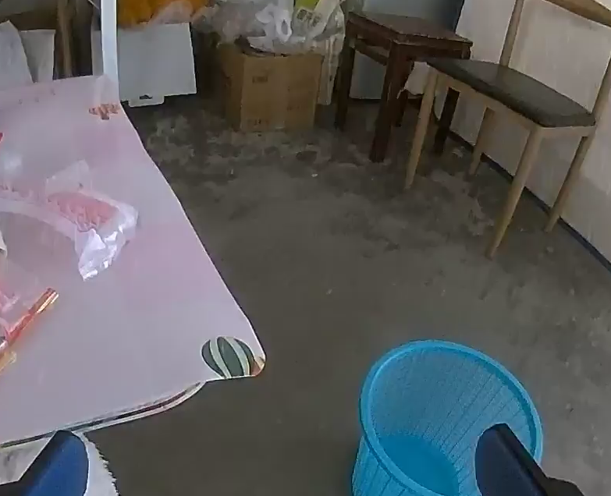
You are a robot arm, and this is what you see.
Work out how far the spot at pixel (307, 412) is from the camera's viewpoint. (in feet)

Approximately 2.5 ft

Please give distance of the spot at pixel (307, 68) from the spot at pixel (393, 197). (in feet)

Approximately 1.8 ft

Distance of the spot at pixel (3, 342) from the lens in feet?

Approximately 0.7 ft

Determine whether the spot at pixel (307, 68) is positioned farther from the camera than the spot at pixel (170, 98). Return a boolean.

False

